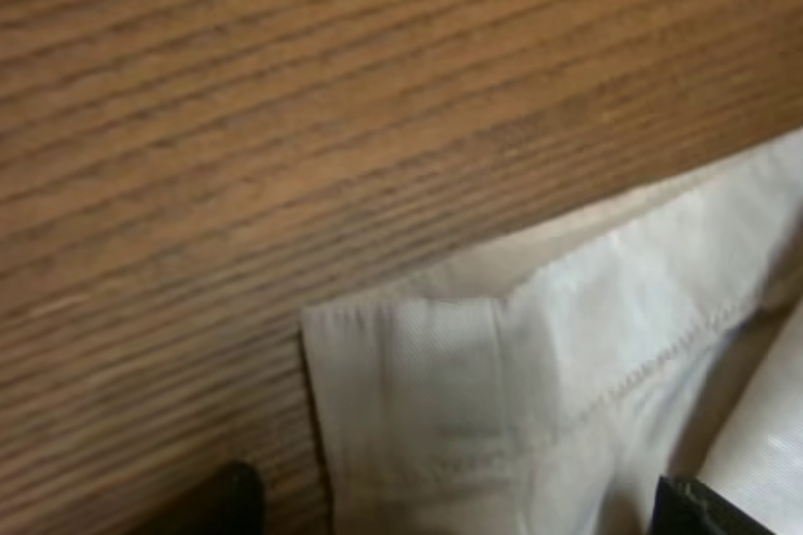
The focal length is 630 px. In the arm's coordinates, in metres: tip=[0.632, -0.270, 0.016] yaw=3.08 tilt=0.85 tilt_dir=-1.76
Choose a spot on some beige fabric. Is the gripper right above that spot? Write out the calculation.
Beige fabric: pixel (530, 374)
Where the gripper would land: (445, 501)
Offset right in the image ≈ 0.016 m
Offset up in the image ≈ 0.023 m
Image right, in the arm's axes = (cos(yaw), sin(yaw)) = (cos(3.08), sin(3.08)) = (-0.998, 0.062)
Image up, in the arm's axes = (-sin(yaw), cos(yaw)) = (-0.062, -0.998)
Move = offset right × image right + offset up × image up = 0.016 × (-0.998, 0.062) + 0.023 × (-0.062, -0.998) = (-0.017, -0.022) m
Target = tip + move = (0.632, -0.270) + (-0.017, -0.022) = (0.615, -0.292) m
Length of the move = √((-0.017)² + (-0.022)²) = 0.028 m
Lined up (within 0.02 m)? 0.028 ≥ 0.02, so no
